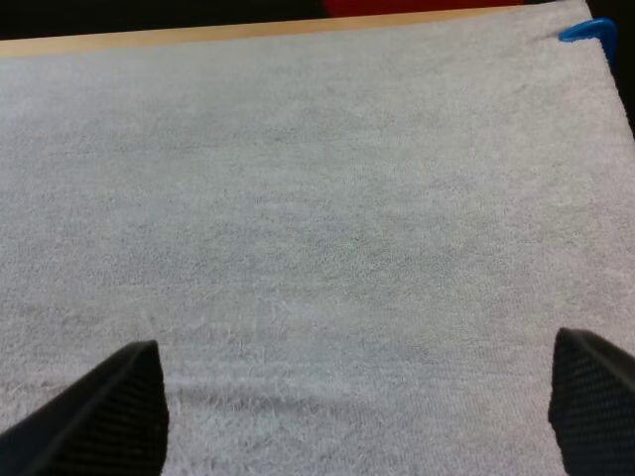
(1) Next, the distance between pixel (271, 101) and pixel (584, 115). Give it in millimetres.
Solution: Pixel (271, 101) and pixel (584, 115) are 280 mm apart.
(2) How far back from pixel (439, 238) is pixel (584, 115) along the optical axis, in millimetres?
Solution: Along the optical axis, pixel (584, 115) is offset behind pixel (439, 238) by 74 mm.
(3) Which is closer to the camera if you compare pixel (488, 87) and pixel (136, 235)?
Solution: Between pixel (488, 87) and pixel (136, 235), the lens is nearest to pixel (136, 235).
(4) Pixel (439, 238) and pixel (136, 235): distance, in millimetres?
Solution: As the crow flies, pixel (439, 238) to pixel (136, 235) is 234 mm.
